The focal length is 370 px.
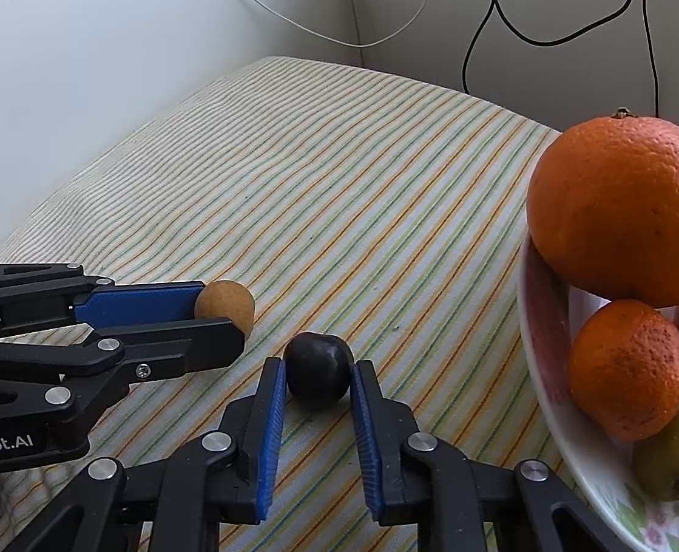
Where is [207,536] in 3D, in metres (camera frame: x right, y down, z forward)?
(-0.023, 0.047, 0.052)

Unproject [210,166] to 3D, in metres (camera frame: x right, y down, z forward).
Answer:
(-0.086, -0.075, 0.235)

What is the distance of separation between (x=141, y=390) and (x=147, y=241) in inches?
3.78

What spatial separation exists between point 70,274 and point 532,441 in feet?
0.648

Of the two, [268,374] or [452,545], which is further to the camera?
[268,374]

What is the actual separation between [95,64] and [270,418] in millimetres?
352

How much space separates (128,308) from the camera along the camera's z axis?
132 mm

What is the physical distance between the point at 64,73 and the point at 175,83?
0.123 meters

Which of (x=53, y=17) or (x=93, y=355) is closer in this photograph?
(x=93, y=355)

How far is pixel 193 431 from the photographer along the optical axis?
0.400 feet

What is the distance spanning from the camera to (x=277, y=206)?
198mm

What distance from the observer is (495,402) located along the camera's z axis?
11.8 cm

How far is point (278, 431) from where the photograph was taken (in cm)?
9.3

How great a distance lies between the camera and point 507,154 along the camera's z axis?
198 mm

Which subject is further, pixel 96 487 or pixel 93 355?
pixel 93 355

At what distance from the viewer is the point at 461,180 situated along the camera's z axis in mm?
189

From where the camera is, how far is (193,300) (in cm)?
14.7
